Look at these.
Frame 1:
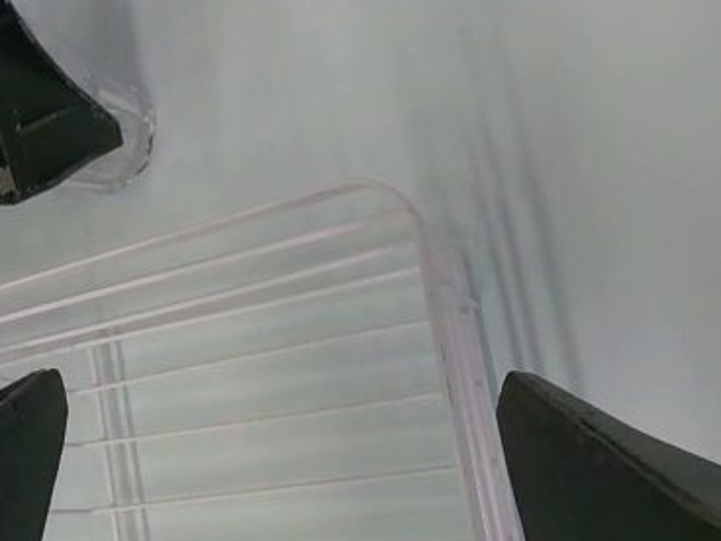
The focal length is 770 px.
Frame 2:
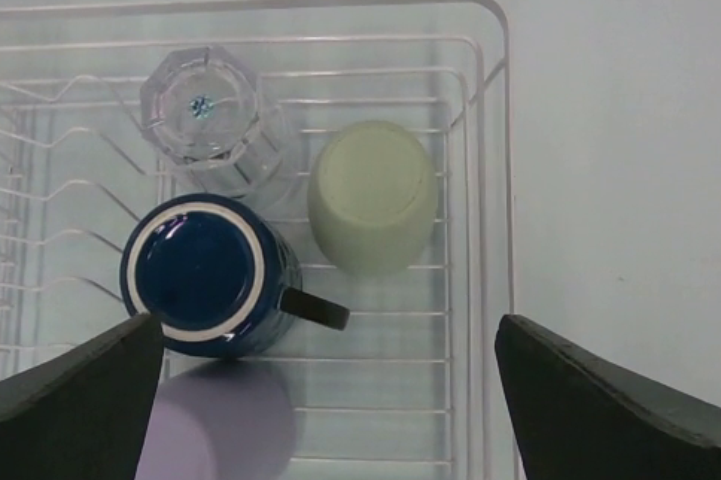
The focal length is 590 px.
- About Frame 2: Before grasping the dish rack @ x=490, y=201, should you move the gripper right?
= Yep.
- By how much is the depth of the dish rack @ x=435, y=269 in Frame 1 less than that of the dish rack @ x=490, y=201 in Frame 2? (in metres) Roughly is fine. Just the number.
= 0.06
